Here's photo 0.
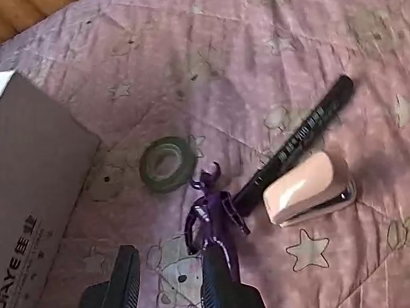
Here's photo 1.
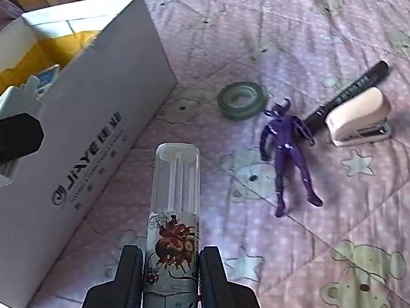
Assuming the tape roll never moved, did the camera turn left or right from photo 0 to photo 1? left
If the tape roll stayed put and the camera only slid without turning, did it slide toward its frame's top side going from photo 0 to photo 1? no
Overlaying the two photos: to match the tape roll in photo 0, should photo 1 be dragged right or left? left
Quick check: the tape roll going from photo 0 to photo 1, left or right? right
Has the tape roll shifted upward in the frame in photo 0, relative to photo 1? no
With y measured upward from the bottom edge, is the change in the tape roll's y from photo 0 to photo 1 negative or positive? positive
